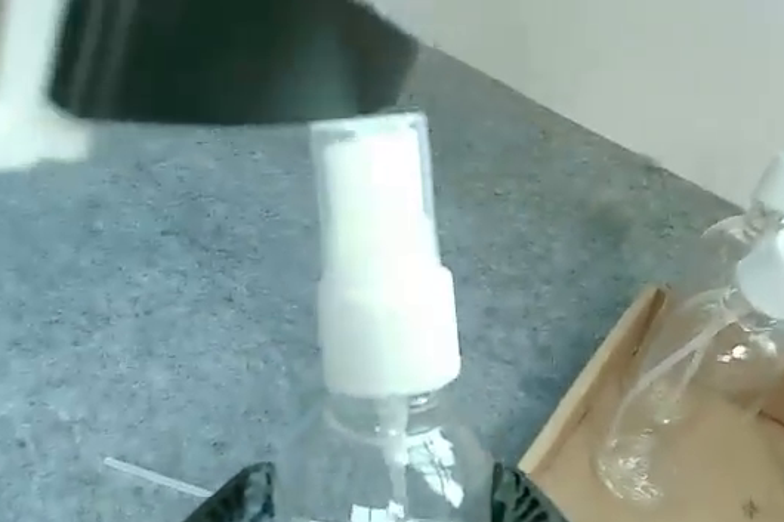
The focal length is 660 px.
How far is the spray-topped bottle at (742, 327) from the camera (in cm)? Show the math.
Physical size: about 3.4 cm
Edges: (709, 291), (783, 372)
Size in the image = sqrt((783 - 709)^2 + (372 - 291)^2) = 110 px
Depth = focal length * physical size / size in the image = 660 * 3.4 / 110 = 20.4 cm
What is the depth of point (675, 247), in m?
0.394
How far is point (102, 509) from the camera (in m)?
0.251
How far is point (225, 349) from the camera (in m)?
0.309
